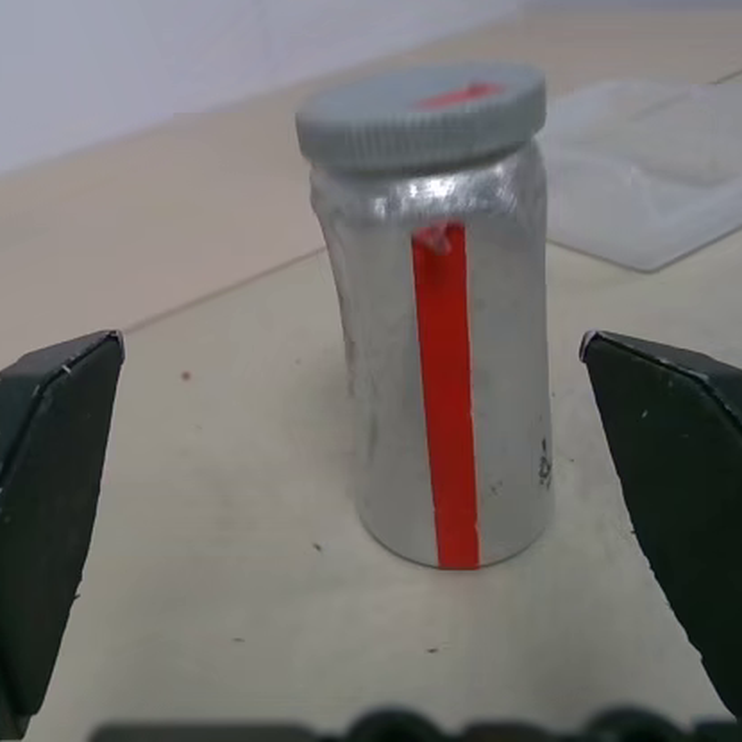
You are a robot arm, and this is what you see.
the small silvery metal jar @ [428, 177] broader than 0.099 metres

No

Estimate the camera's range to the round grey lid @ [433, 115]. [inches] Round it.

About 5 inches

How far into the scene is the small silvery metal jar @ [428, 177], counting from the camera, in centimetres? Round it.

About 13 centimetres

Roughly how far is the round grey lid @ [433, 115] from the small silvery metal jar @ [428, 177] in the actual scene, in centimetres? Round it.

About 1 centimetre

